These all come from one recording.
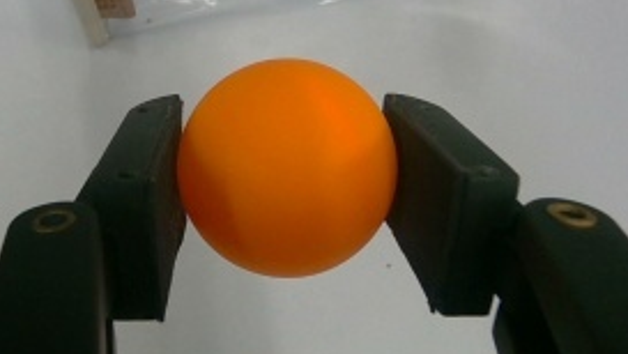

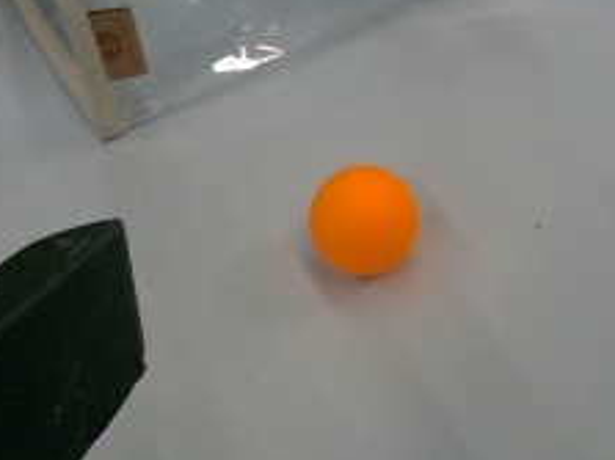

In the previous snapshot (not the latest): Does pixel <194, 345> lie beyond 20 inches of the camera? No
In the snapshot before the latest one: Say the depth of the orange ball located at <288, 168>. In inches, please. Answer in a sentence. The distance between the lens and the orange ball located at <288, 168> is 3.4 inches.
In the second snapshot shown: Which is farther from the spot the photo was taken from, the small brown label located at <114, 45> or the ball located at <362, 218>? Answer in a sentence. Measured from the camera, the farther of the small brown label located at <114, 45> and the ball located at <362, 218> is the small brown label.
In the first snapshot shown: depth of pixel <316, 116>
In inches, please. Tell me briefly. Pixel <316, 116> appears at a camera distance of 3.6 inches.
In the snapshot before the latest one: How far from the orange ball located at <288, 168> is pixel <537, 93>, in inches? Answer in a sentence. Taking depth into account, pixel <537, 93> and the orange ball located at <288, 168> are 9.6 inches apart.
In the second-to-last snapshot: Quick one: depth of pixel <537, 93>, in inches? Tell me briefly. From the lens, pixel <537, 93> is about 11.4 inches away.
